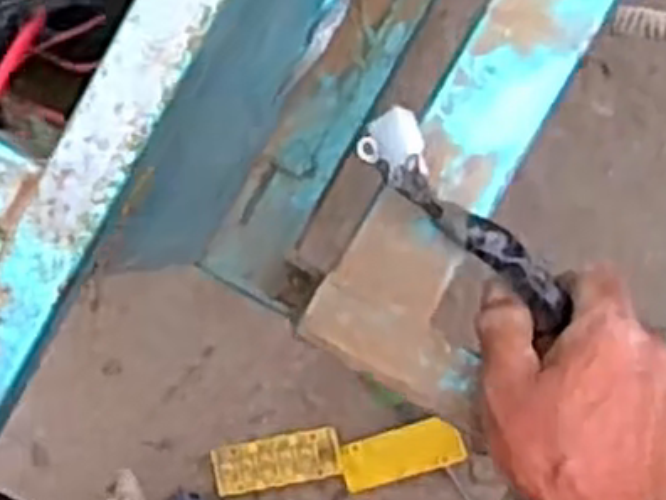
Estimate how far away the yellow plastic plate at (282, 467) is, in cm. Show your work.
Endpoints: (212, 474), (340, 449)
Physical size ≈ 9.7 cm
Apparent size = sqrt((340 - 212)^2 + (474 - 449)^2) = 130 px
Focal length ≈ 1210 px
Depth = focal length * physical size / apparent size = 1210 * 9.7 / 130 = 90.3 cm
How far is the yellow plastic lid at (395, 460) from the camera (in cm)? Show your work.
Endpoints: (341, 474), (463, 438)
Physical size ≈ 9.4 cm
Apparent size = sqrt((463 - 341)^2 + (474 - 438)^2) = 127 px
Depth = focal length * physical size / apparent size = 1210 * 9.4 / 127 = 89.6 cm
